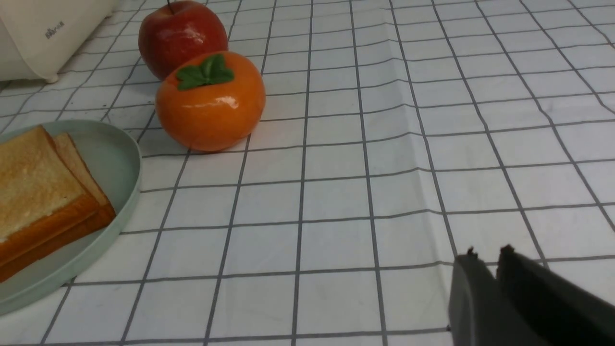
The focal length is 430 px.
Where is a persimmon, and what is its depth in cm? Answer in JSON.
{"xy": [210, 95], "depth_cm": 31.4}
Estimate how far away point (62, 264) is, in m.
0.279
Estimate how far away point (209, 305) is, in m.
0.252
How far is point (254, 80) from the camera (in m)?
0.335
